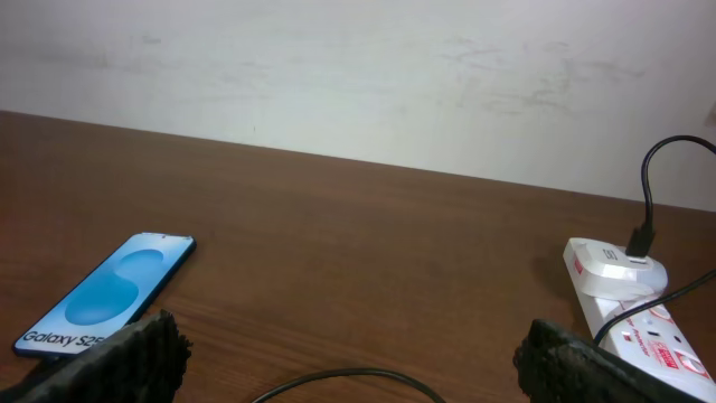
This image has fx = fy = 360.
### Estimate the real-world distance between the point at (584, 209) and the point at (545, 73). Give it in meters.
Roughly 0.207 meters.

### In this picture, how far from the camera is the point at (545, 73)? Give it in meters.
Roughly 0.519 meters.

### Does the point at (636, 335) or the point at (584, 209) sit farther from the camera?
The point at (584, 209).

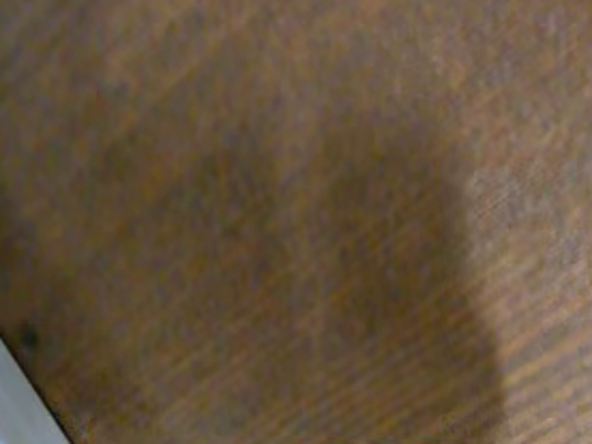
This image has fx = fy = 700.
### Estimate the real-world distance between the point at (515, 391) and the point at (402, 108). Give it in meters.
Roughly 0.056 meters.

### In this picture, how far from the camera is the point at (391, 367)? Give it in meters.
Roughly 0.131 meters.

### Does the point at (33, 228) or the point at (485, 271) sit farther from the camera?
The point at (33, 228).

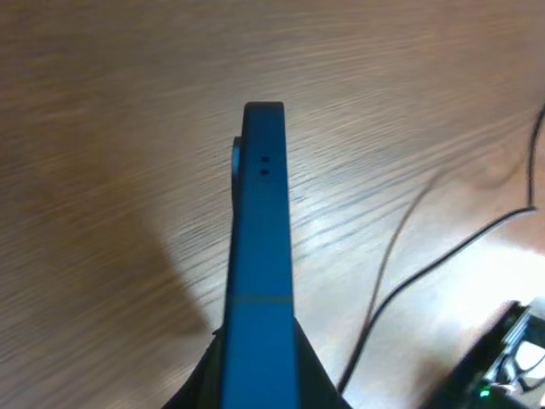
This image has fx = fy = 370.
### Estimate the real-world distance between the point at (407, 124) and the point at (305, 92). Give it in meters.
Roughly 0.091 meters.

### In this picture, how far from the camera is the point at (187, 61)? Give it in meters.
Roughly 0.130 meters.

### Does the point at (407, 124) or the point at (305, 92) sit farther from the camera?
The point at (407, 124).

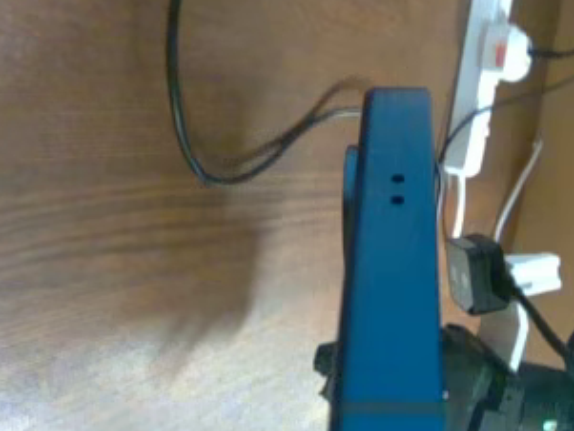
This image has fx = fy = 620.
### Estimate the real-world distance between the point at (75, 69) and the point at (363, 395). Give it in meters.
Roughly 0.227 meters.

### In this picture, how far from the camera is the point at (534, 231)? Give it in meters.
Roughly 0.942 meters.

### Does the point at (363, 395) or the point at (65, 287) sit farther from the camera?
The point at (65, 287).

